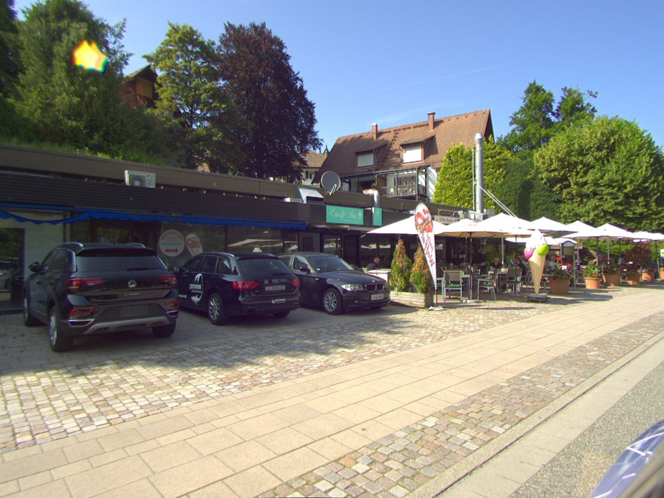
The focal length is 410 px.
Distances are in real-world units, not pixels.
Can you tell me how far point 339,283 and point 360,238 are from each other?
1325 centimetres

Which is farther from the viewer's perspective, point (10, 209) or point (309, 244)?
point (309, 244)

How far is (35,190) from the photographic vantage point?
9048 mm

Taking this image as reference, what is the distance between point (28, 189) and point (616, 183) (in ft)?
102

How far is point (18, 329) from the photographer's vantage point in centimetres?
719

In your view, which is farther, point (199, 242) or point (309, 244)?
point (309, 244)

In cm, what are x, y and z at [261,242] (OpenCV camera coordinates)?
(-288, -24, 1666)

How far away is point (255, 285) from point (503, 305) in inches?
273

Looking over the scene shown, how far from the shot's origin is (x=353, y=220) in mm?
16141

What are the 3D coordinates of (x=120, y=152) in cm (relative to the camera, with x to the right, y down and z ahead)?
(-1226, -540, 2319)

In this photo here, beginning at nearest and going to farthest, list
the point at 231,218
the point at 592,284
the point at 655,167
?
1. the point at 231,218
2. the point at 592,284
3. the point at 655,167

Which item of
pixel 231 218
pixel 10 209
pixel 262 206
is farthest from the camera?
pixel 262 206

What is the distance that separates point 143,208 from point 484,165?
26924 mm

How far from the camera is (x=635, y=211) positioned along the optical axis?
87.3 feet

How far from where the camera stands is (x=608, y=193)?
2725 centimetres

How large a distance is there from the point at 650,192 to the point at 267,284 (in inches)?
1144

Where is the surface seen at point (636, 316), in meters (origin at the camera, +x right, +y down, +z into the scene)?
(6.64, 1.42, 9.43)

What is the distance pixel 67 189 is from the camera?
9.49m

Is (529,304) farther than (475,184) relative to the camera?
No

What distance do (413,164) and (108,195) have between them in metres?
35.0

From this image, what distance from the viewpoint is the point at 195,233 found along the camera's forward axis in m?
15.6

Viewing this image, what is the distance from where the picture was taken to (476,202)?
31439 mm

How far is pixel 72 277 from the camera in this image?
18.2 ft
